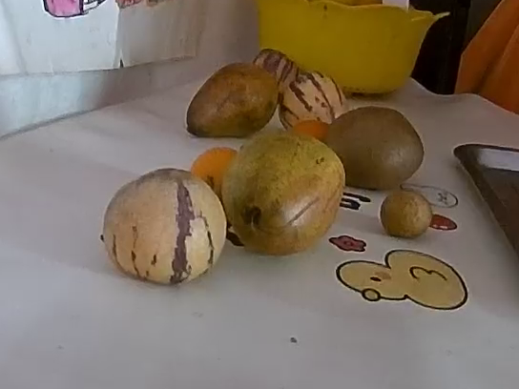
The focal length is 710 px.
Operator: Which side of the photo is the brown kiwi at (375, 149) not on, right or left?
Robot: Left.
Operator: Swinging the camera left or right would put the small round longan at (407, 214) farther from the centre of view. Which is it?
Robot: Left.
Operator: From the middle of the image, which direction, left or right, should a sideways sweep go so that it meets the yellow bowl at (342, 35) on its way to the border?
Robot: Right.
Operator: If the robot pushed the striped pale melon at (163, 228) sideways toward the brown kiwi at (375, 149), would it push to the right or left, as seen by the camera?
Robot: Right.
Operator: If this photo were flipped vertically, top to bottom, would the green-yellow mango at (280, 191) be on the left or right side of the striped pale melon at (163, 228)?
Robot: Right.
